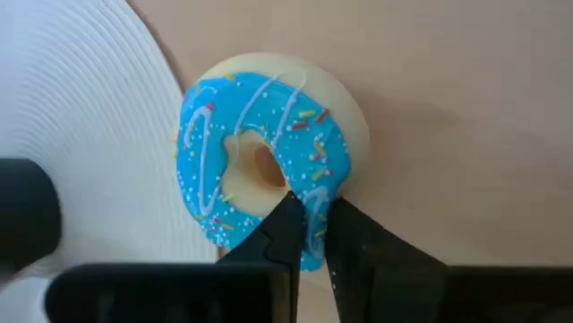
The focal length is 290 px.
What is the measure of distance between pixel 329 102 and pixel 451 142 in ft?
0.168

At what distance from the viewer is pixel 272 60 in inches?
4.03

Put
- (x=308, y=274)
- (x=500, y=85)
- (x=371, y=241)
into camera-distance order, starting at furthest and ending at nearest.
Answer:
(x=308, y=274) > (x=500, y=85) > (x=371, y=241)

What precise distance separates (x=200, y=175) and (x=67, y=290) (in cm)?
7.8

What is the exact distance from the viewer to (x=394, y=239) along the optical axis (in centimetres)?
6.8

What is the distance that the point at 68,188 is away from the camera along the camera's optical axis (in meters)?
0.209

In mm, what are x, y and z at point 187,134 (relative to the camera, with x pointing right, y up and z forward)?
(-38, 10, 111)

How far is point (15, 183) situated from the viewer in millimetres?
197

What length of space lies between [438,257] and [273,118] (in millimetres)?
86

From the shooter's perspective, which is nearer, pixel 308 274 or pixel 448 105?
pixel 448 105

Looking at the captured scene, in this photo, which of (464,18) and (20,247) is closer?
(464,18)

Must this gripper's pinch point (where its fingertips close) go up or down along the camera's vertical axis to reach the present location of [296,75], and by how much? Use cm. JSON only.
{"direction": "up", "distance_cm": 4.7}

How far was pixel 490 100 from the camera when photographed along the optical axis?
0.339 feet

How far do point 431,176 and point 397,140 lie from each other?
1.9cm

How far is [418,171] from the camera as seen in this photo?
0.116 meters

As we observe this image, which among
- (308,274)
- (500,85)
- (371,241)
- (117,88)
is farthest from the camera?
(117,88)

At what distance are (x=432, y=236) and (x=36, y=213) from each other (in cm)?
25.0

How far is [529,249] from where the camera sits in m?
0.104

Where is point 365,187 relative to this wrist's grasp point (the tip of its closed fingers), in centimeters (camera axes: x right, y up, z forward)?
(2.4, 0.7, 1.6)

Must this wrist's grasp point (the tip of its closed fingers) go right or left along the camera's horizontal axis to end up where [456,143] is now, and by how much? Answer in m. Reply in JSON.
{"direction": "right", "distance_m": 0.054}

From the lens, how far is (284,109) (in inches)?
3.81

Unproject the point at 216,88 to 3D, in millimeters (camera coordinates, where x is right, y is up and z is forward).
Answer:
(-25, 26, 103)

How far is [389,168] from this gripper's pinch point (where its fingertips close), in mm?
37

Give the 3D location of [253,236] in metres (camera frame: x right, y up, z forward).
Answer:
(-0.008, -0.019, 0.071)

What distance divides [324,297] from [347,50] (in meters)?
0.114

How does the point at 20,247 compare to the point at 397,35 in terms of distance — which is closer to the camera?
the point at 397,35

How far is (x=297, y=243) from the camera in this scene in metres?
0.073
